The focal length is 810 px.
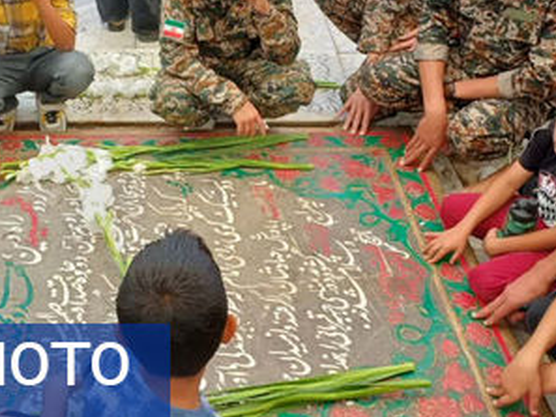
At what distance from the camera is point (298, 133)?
3.30 meters

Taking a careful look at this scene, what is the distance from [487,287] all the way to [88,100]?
1.82m

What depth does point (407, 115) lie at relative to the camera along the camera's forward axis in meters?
3.53

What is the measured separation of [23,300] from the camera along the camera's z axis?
2.48m

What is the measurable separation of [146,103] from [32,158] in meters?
0.60

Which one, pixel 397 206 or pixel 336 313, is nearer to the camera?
pixel 336 313

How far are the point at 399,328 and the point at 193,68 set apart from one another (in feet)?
4.19

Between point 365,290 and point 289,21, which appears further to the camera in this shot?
point 289,21

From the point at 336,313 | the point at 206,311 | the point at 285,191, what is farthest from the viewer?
the point at 285,191

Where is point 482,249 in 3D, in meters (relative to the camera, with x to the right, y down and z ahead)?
(0.70, 0.14, 2.88)

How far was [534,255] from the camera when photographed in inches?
105

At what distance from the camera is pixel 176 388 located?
4.96 feet

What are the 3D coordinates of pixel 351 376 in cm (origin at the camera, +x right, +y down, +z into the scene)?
(20, 47, 231)

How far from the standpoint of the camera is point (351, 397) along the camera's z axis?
7.54 ft

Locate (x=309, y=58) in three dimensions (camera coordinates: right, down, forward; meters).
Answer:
(0.15, -0.73, 3.95)

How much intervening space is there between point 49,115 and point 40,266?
85cm

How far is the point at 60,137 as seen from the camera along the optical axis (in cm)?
319

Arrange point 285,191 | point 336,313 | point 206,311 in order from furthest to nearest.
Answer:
point 285,191
point 336,313
point 206,311

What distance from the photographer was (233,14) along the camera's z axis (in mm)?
3127

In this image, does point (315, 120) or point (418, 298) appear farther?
point (315, 120)

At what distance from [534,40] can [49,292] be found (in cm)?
198

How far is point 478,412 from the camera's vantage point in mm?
2323

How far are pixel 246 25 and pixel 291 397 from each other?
155 centimetres
